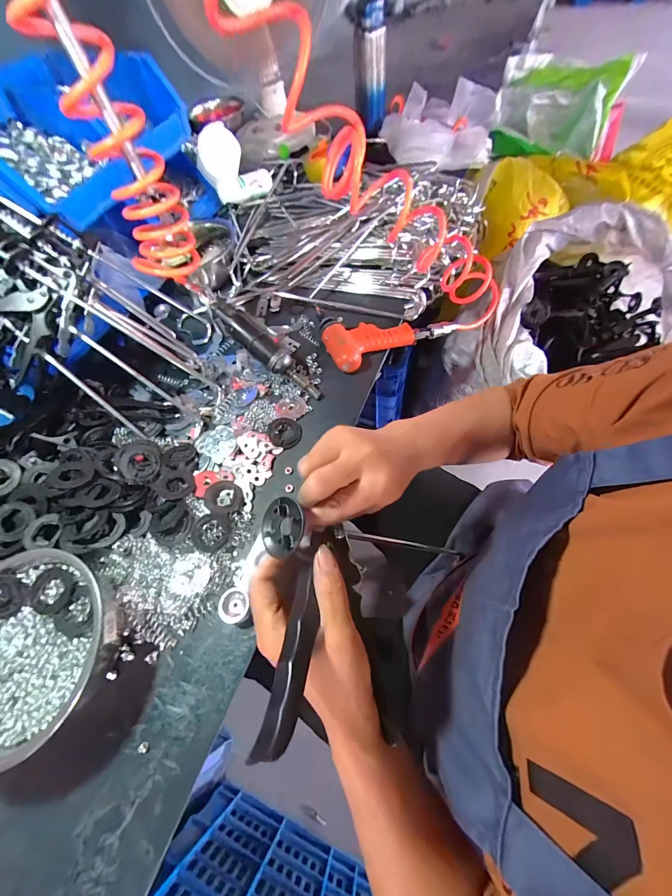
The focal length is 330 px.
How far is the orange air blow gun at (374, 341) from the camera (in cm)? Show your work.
Opposite edges: (321, 340), (415, 341)
Actual size across the view ~ 16.0 cm
Size in pixels = sqrt((415 - 321)**2 + (341 - 340)**2) = 94 px
Distance from the camera = focal length * actual size / size in pixels = 330 * 16.0 / 94 = 56.2 cm
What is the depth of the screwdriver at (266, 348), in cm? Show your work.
Opposite edges: (214, 301), (321, 398)
Actual size across the view ~ 22.5 cm
Size in pixels = sqrt((321 - 214)**2 + (398 - 301)**2) = 144 px
Distance from the camera = focal length * actual size / size in pixels = 330 * 22.5 / 144 = 51.6 cm
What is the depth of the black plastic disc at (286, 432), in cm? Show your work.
Opposite edges: (266, 433), (302, 433)
Actual size across the view ~ 5.3 cm
Size in pixels = 302 - 266 = 36 px
Distance from the camera = focal length * actual size / size in pixels = 330 * 5.3 / 36 = 48.6 cm
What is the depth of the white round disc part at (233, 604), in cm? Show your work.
Opposite edges: (234, 587), (234, 625)
Actual size across the view ~ 4.4 cm
Size in pixels = 625 - 587 = 38 px
Distance from the camera = focal length * actual size / size in pixels = 330 * 4.4 / 38 = 38.2 cm
